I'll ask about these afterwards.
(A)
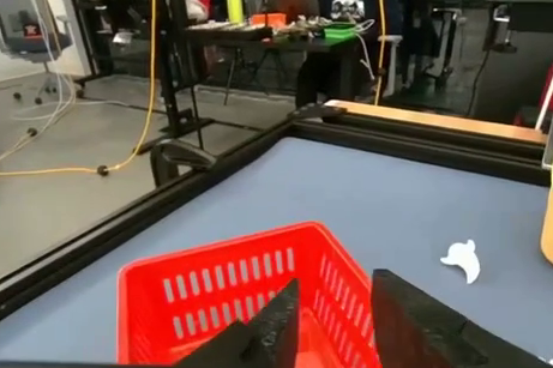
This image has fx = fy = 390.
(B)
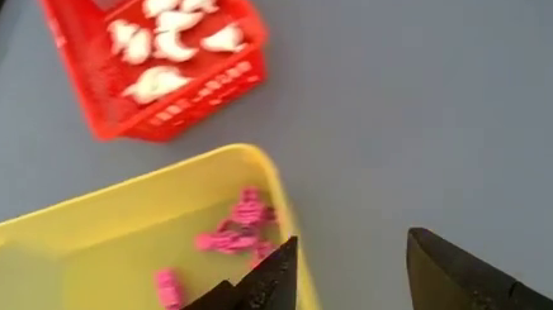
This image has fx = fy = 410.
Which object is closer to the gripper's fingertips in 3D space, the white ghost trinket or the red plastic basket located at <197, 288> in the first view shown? red plastic basket
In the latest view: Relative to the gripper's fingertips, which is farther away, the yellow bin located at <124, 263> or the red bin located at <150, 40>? red bin
